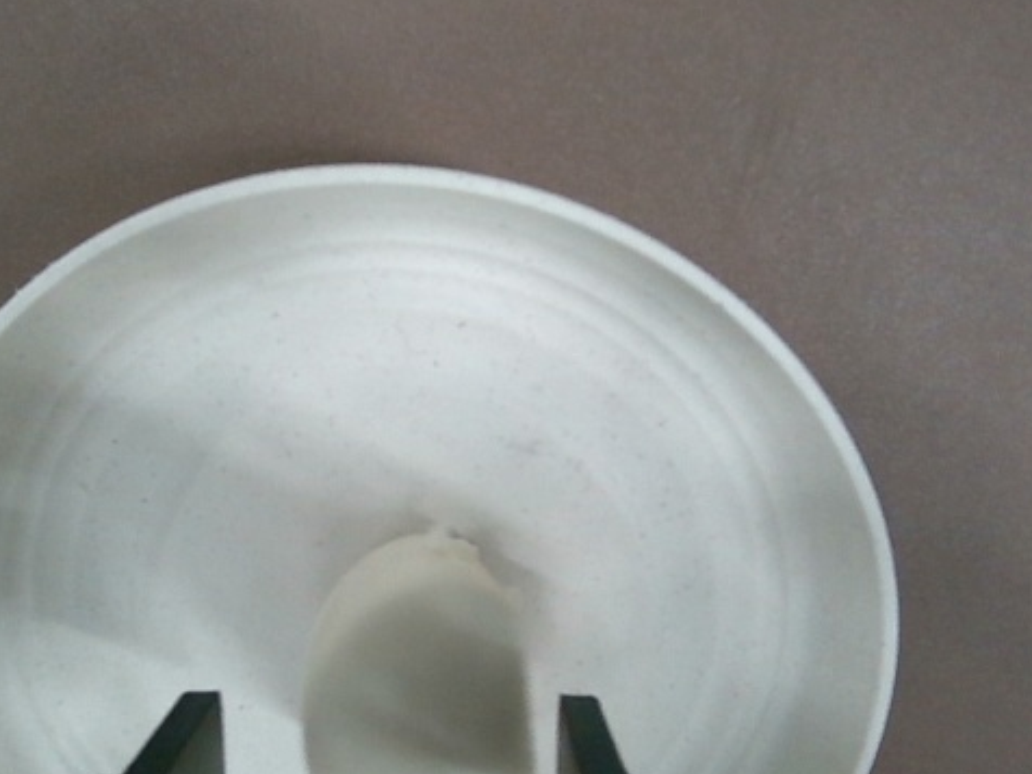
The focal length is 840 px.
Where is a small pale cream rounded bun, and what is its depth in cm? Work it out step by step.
Pixel: (417, 710)
Edges: (301, 719), (530, 703)
Span in the image = √((530 − 301)² + (719 − 703)²) = 230 px
Real span ≈ 4.1 cm
Depth = focal length × real span / span in the image = 840 × 4.1 / 230 = 15.0 cm
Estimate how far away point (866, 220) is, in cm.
15.8
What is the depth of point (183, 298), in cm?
15.6
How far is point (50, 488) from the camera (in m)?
0.17
